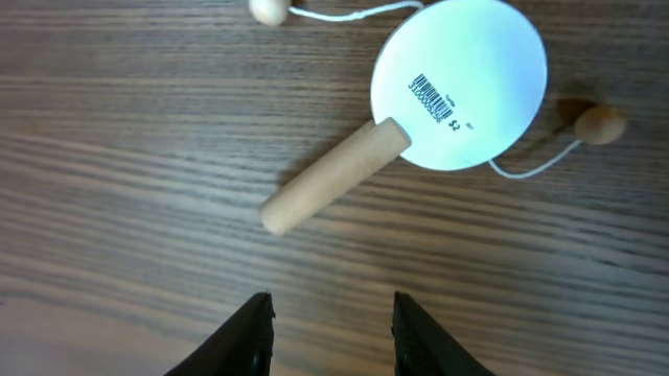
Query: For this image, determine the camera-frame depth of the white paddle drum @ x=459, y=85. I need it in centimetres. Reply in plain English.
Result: Seen from the camera, the white paddle drum @ x=459, y=85 lies at a depth of 9.4 cm.
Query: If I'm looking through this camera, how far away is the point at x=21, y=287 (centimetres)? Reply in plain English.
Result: From where the picture was taken, the point at x=21, y=287 is about 19.6 cm away.
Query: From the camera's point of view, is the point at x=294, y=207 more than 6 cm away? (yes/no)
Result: yes
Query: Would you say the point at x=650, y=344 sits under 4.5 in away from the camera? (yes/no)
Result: no
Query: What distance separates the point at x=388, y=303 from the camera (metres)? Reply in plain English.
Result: The point at x=388, y=303 lies at roughly 0.159 m from the camera.
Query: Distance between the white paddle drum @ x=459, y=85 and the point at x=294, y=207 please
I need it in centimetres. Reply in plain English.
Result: The Euclidean distance from the white paddle drum @ x=459, y=85 to the point at x=294, y=207 measures 6.4 cm.
